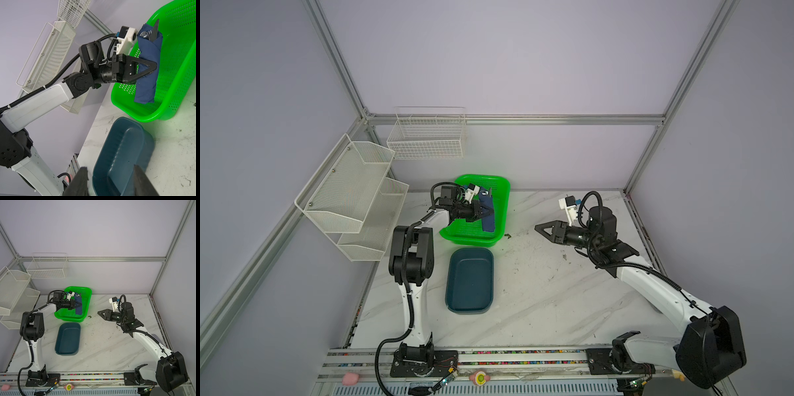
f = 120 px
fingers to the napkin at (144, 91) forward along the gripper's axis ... 23.3 cm
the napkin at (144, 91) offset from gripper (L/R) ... 9.8 cm to the right
